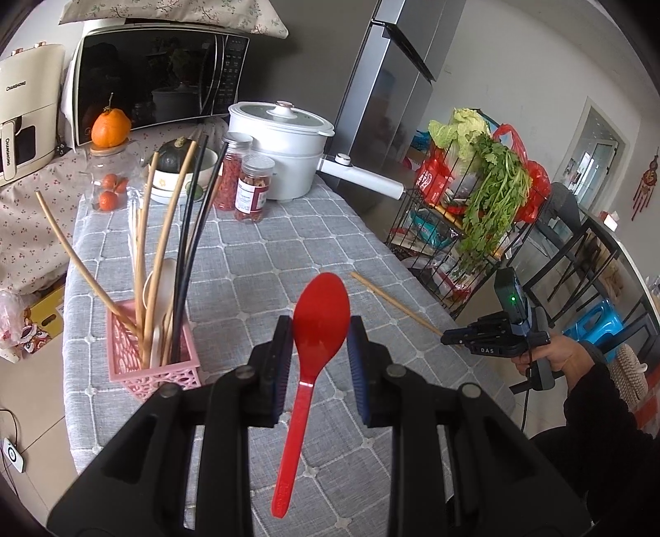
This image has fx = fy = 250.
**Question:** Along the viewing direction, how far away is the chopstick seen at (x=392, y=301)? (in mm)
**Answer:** 409 millimeters

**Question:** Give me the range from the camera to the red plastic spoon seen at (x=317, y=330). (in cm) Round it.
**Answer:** 12 centimeters

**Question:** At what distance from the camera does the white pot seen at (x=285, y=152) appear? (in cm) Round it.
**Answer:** 45 centimeters

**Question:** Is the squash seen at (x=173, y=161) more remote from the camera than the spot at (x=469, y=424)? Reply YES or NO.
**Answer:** YES

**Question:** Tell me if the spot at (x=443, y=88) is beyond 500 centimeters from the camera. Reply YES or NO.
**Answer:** NO

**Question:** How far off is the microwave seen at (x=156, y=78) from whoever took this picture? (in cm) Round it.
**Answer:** 36 centimeters

